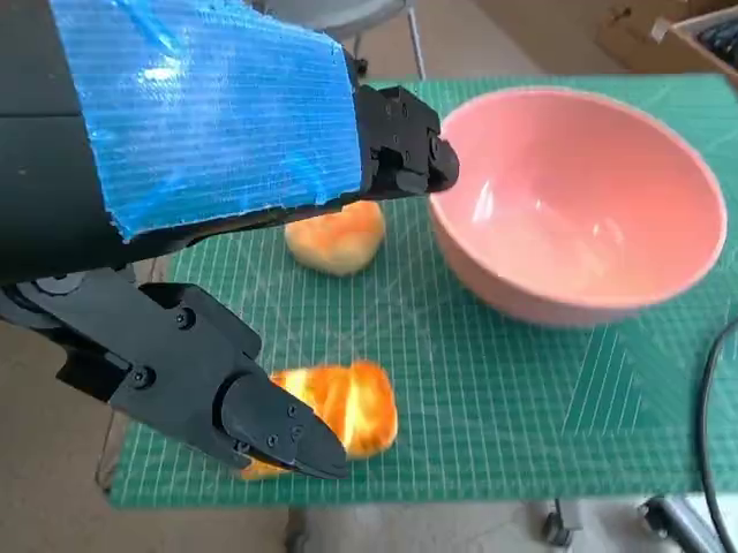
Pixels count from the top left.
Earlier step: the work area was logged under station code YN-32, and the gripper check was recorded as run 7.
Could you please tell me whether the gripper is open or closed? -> The gripper is open.
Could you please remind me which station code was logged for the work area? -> YN-32
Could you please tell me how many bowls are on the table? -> There is one bowl on the table.
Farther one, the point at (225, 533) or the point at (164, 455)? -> The point at (225, 533).
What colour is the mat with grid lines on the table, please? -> Green
